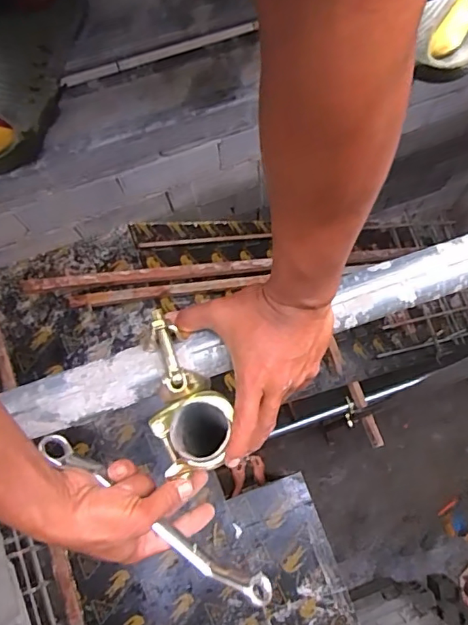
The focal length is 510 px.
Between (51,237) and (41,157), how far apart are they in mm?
2123

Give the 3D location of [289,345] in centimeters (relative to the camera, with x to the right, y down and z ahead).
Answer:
(4.5, 2.7, 40.7)

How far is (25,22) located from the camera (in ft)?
1.669

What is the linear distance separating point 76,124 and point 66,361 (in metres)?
2.001

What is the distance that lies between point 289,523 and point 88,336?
1.274 metres

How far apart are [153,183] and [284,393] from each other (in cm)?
212.1

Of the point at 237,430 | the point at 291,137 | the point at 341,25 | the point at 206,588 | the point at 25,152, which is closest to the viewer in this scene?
the point at 341,25

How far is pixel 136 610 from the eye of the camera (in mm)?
2154

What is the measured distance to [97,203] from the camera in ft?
7.926

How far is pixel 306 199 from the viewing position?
28.4cm

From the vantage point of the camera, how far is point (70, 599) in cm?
219.5

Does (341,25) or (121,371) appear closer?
(341,25)

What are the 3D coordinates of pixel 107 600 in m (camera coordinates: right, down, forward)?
(-0.556, 1.267, 2.162)

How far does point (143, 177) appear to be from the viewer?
2.340 m

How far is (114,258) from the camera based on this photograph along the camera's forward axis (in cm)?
259.5

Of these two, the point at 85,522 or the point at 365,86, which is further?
the point at 85,522

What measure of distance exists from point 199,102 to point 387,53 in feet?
1.190

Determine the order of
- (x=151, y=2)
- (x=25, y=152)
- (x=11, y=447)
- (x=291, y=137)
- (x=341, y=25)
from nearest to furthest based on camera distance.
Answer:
(x=341, y=25) → (x=291, y=137) → (x=11, y=447) → (x=25, y=152) → (x=151, y=2)

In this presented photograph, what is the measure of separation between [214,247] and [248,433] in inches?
101.67

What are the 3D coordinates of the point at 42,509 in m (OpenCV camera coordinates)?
(-0.135, 0.139, 0.354)

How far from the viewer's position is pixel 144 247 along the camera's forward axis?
8.652 ft

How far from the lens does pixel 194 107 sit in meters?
0.539
